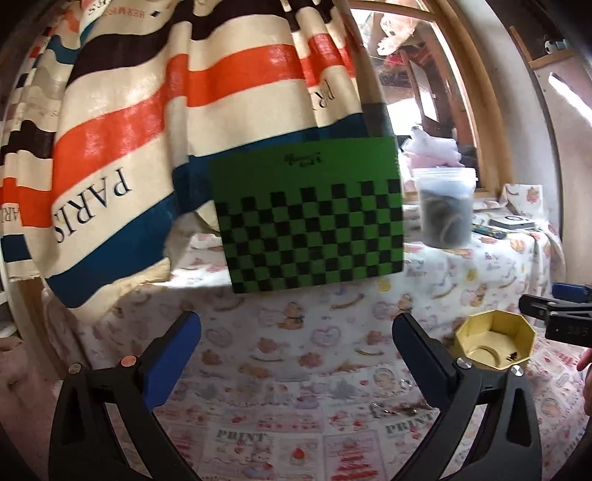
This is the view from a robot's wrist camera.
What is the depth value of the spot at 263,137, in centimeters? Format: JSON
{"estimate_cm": 28.1}
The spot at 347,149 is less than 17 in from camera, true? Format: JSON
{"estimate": true}
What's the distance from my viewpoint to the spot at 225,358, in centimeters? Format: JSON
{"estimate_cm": 26.4}
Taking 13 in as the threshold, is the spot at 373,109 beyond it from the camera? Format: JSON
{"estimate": false}
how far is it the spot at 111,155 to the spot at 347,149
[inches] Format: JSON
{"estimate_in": 10.4}
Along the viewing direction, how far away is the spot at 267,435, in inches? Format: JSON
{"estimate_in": 6.8}
